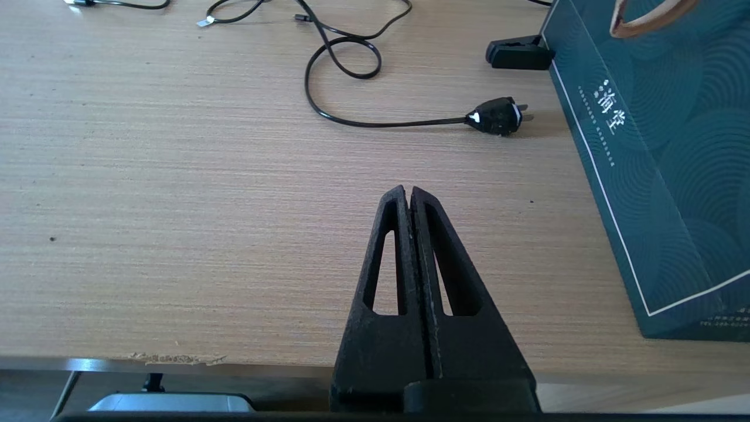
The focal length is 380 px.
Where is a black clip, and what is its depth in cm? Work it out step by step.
Location: (514, 53)
Edges: (486, 52), (554, 52)
Size in the image = 554 - 486 = 68 px
Physical size ≈ 6.4 cm
Distance = focal length * physical size / size in the image = 380 * 6.4 / 68 = 35.8 cm
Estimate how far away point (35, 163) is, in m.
0.295
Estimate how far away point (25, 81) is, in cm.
34.6
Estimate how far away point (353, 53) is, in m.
0.379
